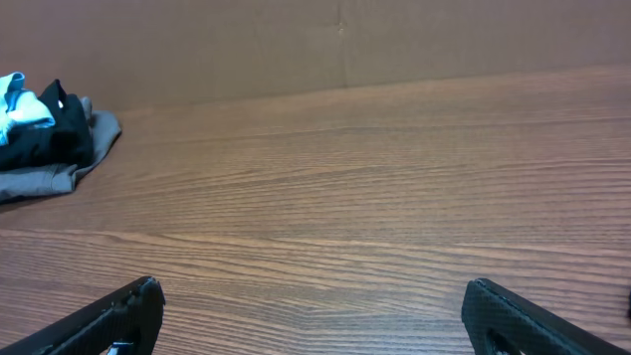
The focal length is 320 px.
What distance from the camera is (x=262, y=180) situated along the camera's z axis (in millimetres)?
424

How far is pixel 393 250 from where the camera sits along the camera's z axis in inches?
11.76

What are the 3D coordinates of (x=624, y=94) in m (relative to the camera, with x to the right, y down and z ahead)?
(0.413, -0.110, 0.431)

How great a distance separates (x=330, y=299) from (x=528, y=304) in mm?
213

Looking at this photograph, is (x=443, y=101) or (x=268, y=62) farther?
(x=268, y=62)

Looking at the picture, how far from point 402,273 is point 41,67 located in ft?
2.91

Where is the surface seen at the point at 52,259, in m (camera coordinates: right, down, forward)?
(-0.310, 0.096, 0.374)

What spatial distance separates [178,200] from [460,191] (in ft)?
1.13

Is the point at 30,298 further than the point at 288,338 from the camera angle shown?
Yes

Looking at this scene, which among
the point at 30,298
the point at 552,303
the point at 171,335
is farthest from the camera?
the point at 30,298

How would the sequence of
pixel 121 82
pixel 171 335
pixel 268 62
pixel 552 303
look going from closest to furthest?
pixel 552 303
pixel 171 335
pixel 268 62
pixel 121 82

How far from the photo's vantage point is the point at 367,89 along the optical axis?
59.3cm

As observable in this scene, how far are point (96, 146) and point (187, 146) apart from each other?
0.17 m

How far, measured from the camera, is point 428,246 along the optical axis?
0.29m

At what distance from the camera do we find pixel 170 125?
2.062 ft

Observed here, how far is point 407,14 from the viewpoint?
0.52 m

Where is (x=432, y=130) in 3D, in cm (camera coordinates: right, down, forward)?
(16.1, -6.4, 44.5)

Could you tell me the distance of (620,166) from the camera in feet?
1.08

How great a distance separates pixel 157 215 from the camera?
40.5 cm

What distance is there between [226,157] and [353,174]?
0.20m

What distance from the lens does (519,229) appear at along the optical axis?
0.958ft

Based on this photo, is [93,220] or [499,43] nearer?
[93,220]

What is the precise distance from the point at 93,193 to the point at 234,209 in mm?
253
